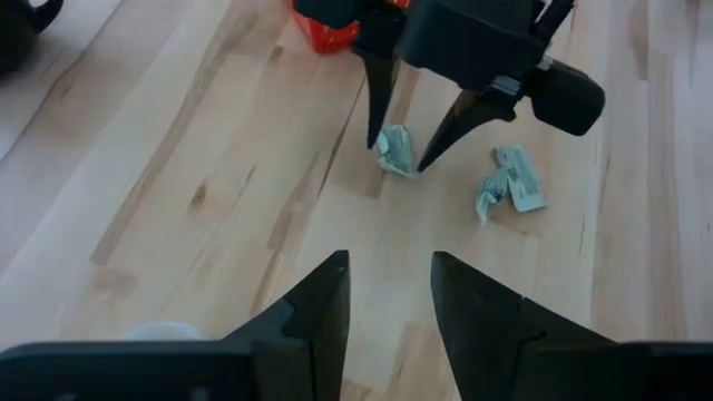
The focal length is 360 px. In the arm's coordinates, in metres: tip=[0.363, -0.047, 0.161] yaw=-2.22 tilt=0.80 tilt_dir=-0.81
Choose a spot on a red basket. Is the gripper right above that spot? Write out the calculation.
Red basket: pixel (330, 39)
Going straight down, the gripper lands at: (340, 324)
Gap right in the picture ~ -0.017 m
Gap up in the picture ~ 0.228 m
Picture right, in the arm's axes = (cos(yaw), sin(yaw)) = (cos(-2.22), sin(-2.22)) = (-0.605, -0.797)
Picture up, in the arm's axes = (-sin(yaw), cos(yaw)) = (0.797, -0.605)
Move = gap right * picture right + gap up * picture up = -0.017 * (-0.605, -0.797) + 0.228 * (0.797, -0.605) = (0.192, -0.124) m
Target = tip + move = (0.363, -0.047) + (0.192, -0.124) = (0.555, -0.171) m
Distance to move = sqrt(0.192**2 + (-0.124)**2) = 0.229 m
Lined up (within 0.02 m)? 0.229 >= 0.02, so no
